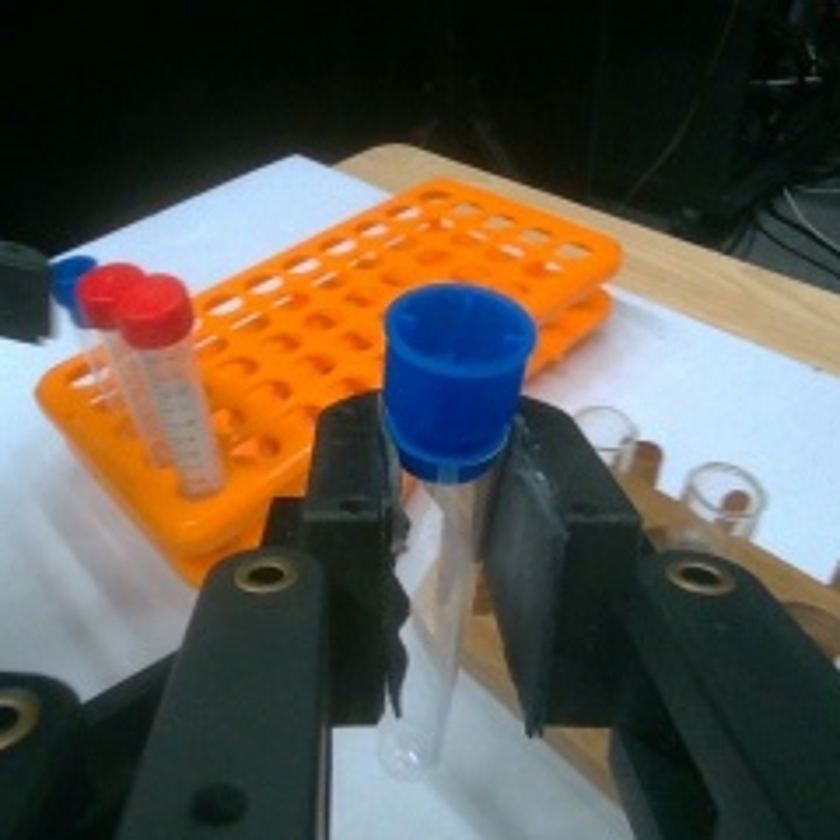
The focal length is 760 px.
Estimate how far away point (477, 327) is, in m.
0.072
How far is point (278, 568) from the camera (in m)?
0.070
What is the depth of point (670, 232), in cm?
158.2
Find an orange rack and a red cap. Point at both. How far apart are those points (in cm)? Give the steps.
Orange rack: at (288, 330), depth ≈ 32.1 cm
Red cap: at (155, 309), depth ≈ 20.1 cm
Difference across the image ≈ 2.5 cm
Depth difference = 32.1 - 20.1 = 12.0 cm
Distance = √(difference across the image² + depth difference²) = √(2.5² + 12.0²) = 12.3 cm
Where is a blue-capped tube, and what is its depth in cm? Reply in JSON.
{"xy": [460, 330], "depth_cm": 7.2}
